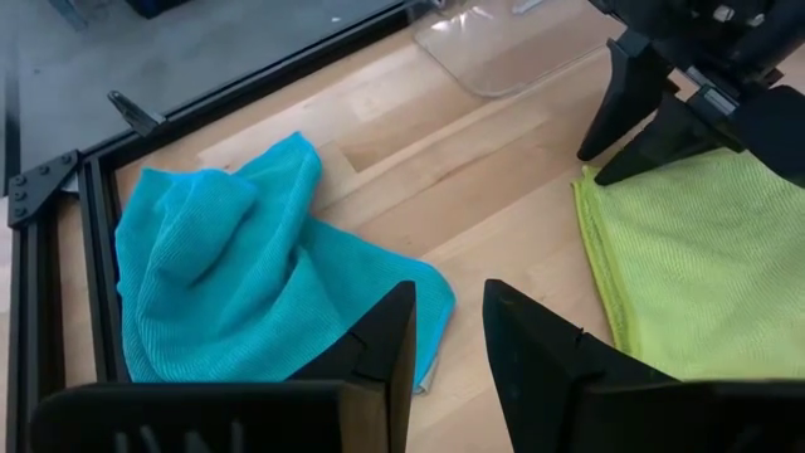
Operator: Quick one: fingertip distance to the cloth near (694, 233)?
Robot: Approximately 233 mm.
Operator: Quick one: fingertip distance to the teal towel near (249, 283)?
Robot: Approximately 199 mm.
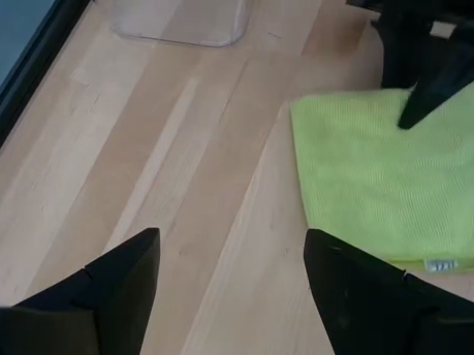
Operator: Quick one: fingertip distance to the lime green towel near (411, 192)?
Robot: Approximately 229 mm.
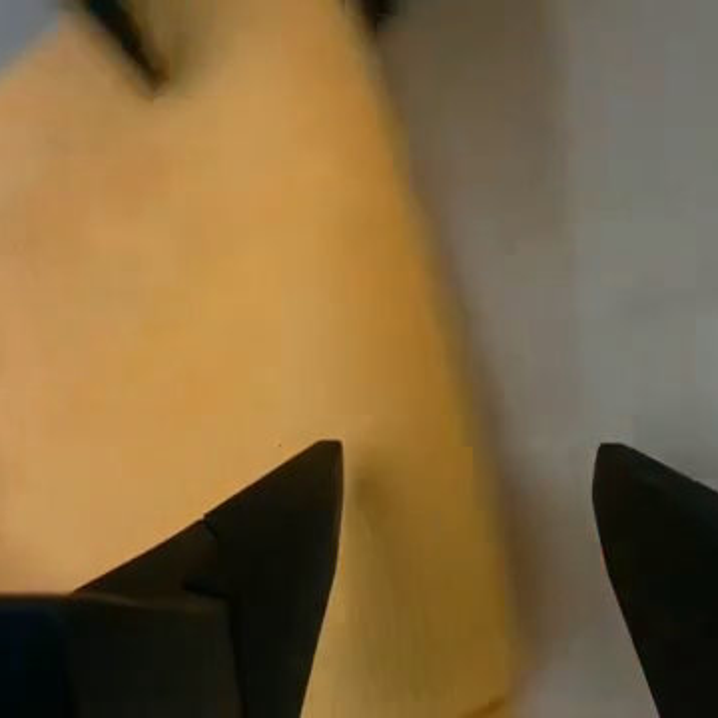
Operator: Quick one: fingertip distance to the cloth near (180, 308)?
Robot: Approximately 91 mm.
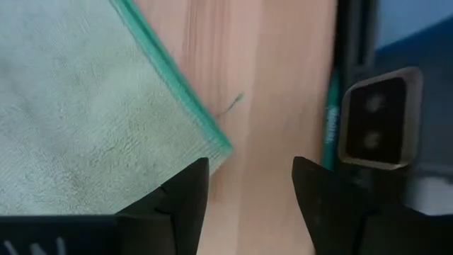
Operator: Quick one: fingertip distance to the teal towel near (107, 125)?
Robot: Approximately 89 mm.
